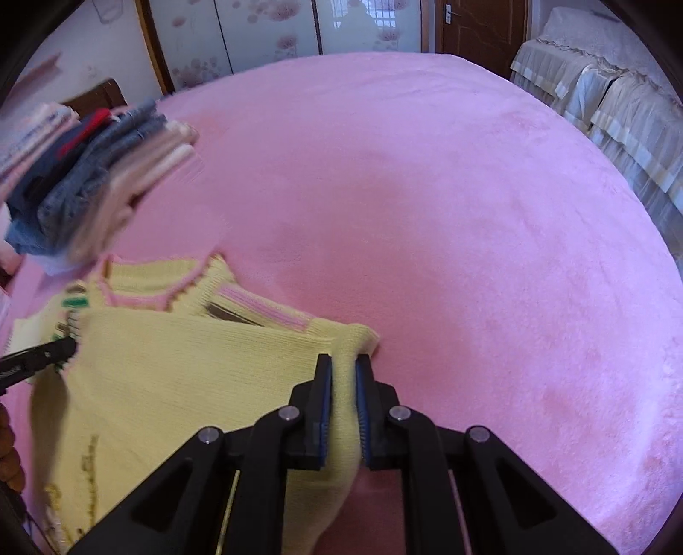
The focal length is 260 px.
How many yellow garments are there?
There is one yellow garment.
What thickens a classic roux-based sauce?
Flour cooked in fat
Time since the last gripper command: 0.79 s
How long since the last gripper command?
It has been 0.79 s since the last gripper command.
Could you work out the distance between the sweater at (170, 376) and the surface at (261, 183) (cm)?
Around 17.6 centimetres, point to point.
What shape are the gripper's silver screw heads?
The screw heads are round.
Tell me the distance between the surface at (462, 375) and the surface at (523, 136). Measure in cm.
Looks like 32.2 centimetres.
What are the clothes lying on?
They are lying on a soft pink surface that looks like a bed cover.
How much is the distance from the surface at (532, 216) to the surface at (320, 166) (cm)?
18.4 centimetres or so.
